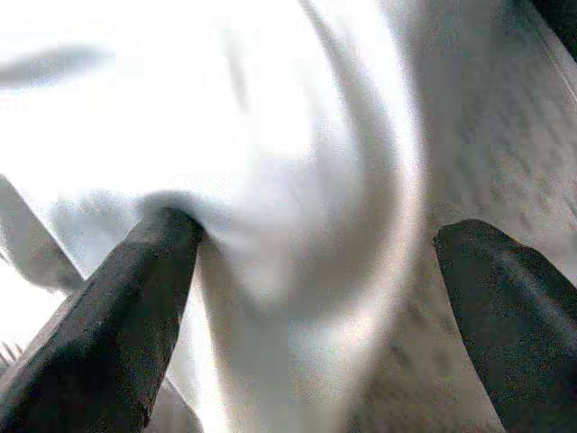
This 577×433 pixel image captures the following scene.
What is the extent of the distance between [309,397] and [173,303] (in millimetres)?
62

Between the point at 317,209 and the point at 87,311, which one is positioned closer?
the point at 87,311

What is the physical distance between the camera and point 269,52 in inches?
3.40

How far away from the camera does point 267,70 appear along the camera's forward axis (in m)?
0.085

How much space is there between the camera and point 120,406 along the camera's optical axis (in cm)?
6.2

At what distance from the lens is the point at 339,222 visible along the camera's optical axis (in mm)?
88

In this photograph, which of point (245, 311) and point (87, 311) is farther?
point (245, 311)

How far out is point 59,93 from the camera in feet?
0.291

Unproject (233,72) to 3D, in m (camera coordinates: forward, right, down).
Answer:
(0.085, -0.012, -0.033)

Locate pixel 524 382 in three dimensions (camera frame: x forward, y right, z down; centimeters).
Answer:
(6.6, 4.2, 3.0)

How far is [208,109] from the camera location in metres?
0.084

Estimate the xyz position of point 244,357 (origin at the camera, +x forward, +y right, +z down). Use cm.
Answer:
(10.6, -1.2, 4.1)

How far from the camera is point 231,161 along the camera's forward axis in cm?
8.1

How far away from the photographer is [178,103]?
0.278 feet

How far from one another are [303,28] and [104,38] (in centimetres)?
4.7

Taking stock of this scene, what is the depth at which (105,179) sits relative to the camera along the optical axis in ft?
0.291

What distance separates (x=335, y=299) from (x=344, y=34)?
0.069m

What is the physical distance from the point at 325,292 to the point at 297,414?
4.4 cm

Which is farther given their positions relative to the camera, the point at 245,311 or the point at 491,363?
the point at 245,311

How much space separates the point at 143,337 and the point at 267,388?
5.7 cm

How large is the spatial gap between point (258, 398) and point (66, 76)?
0.101 m
